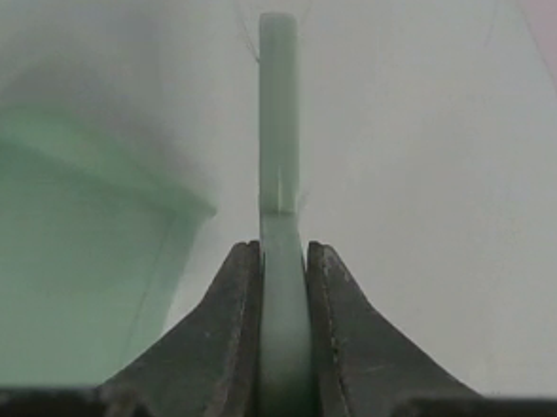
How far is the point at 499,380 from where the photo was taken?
50.1cm

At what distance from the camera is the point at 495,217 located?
0.520 metres

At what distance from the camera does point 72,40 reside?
1.012 feet

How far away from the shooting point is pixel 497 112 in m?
0.535

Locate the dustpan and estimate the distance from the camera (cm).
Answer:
(21, 256), 28.6 cm

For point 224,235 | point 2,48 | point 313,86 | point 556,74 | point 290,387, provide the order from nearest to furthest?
point 290,387, point 2,48, point 224,235, point 313,86, point 556,74

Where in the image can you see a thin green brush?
(279, 122)

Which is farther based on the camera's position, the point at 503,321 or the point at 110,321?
the point at 503,321

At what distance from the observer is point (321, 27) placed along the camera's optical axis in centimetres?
41.4

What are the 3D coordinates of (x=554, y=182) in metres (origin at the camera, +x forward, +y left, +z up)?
(0.588, -0.219, 0.022)

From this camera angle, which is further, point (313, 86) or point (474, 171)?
point (474, 171)

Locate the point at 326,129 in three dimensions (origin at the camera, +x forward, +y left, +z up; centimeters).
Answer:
(40.8, -2.6, 4.4)

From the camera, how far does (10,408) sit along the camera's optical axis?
3.6 cm

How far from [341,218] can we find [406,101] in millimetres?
100

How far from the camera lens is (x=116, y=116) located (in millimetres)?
320

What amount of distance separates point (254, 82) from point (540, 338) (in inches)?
12.20

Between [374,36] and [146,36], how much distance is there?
164 mm

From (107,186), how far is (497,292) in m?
0.305

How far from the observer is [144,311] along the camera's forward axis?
320mm
